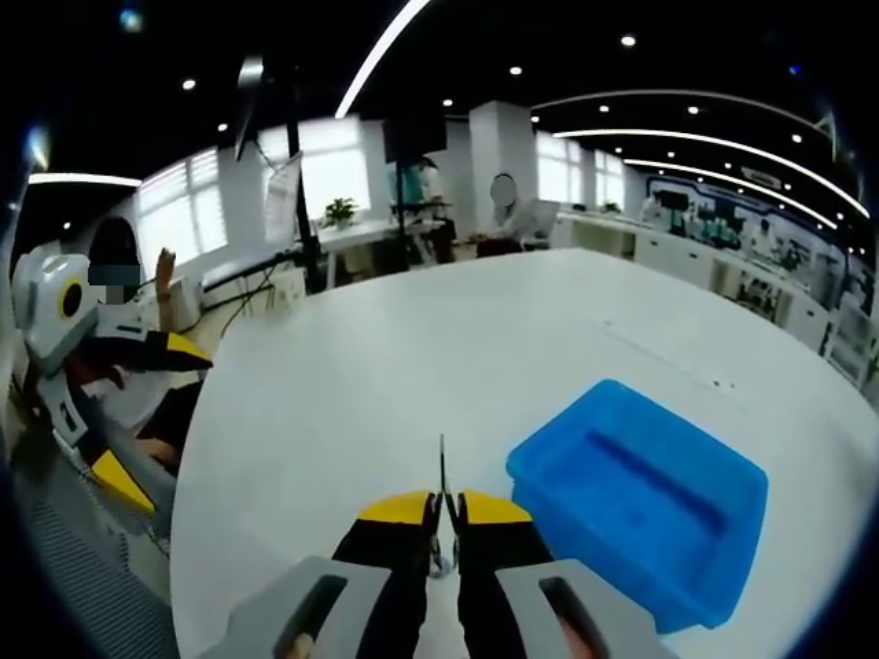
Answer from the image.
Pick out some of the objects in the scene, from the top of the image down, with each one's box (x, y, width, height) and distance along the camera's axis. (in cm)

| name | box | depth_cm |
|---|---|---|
| black monitor | [383, 106, 63, 60] | 140.0 |
| green potted plant | [323, 198, 33, 31] | 270.9 |
| white office chair | [521, 200, 39, 51] | 203.5 |

